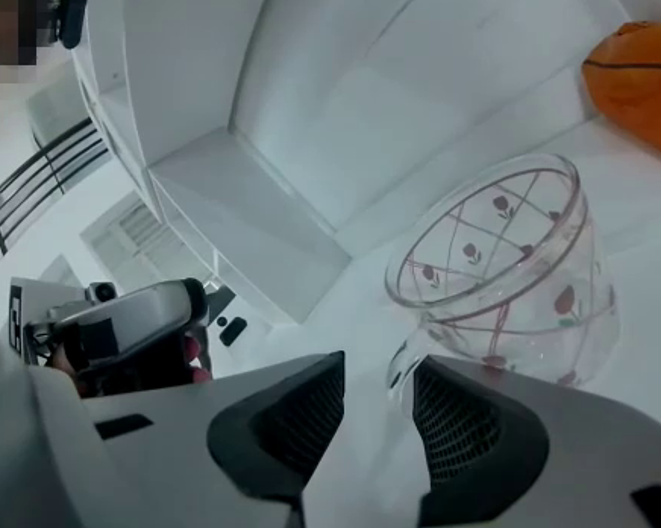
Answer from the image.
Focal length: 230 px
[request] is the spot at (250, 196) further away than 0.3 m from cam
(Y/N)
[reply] Y.
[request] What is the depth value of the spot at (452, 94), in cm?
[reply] 23.1 cm.
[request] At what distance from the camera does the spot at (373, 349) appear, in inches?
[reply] 9.8 in.
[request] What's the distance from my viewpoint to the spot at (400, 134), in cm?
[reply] 32.0 cm.
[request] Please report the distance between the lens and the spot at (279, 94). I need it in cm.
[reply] 40.9 cm.
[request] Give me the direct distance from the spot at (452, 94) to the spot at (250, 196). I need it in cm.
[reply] 47.6 cm.
